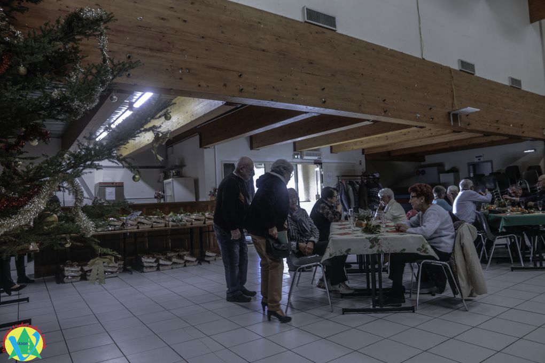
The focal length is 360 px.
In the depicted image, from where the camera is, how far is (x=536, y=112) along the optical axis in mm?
9438

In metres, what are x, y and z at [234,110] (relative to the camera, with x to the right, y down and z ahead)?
(-0.75, -1.41, 7.11)

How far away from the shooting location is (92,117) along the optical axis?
4.91 meters

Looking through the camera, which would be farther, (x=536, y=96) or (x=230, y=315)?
(x=536, y=96)

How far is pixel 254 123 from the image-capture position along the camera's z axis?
6621 mm

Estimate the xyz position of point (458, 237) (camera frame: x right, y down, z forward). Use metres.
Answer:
(1.85, 0.55, 3.55)

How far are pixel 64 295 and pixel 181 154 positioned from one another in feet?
18.3

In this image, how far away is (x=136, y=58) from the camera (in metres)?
3.66

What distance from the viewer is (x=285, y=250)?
334 centimetres

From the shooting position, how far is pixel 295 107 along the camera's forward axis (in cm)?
492

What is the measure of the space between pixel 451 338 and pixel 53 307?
4375 mm

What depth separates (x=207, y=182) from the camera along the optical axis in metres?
8.74

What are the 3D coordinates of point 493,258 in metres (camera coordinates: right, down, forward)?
(3.63, 1.26, 5.86)

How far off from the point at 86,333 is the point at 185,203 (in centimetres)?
455

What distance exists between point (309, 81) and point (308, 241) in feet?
7.44

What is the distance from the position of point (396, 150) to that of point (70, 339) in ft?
39.5

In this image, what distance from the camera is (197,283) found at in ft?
17.5

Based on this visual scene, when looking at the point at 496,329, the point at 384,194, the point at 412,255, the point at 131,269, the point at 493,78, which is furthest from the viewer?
the point at 493,78

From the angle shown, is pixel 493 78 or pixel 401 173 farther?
pixel 401 173

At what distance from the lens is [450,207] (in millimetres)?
6000

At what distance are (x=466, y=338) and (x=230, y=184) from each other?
2.63 m

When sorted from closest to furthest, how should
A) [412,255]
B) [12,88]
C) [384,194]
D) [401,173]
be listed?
[12,88] → [412,255] → [384,194] → [401,173]

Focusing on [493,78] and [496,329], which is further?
[493,78]
